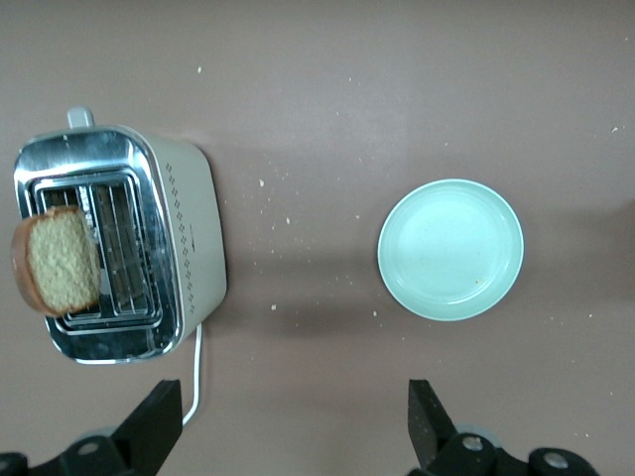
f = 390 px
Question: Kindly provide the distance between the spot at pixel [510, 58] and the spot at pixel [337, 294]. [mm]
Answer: 397 mm

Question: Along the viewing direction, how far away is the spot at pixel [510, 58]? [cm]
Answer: 50.3 cm

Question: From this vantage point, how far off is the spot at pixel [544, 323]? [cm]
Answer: 55.7 cm

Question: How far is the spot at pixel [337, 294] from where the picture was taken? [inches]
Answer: 22.4 in

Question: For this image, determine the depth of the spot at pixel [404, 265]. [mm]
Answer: 549 mm

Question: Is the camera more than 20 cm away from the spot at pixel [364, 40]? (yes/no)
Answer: Yes

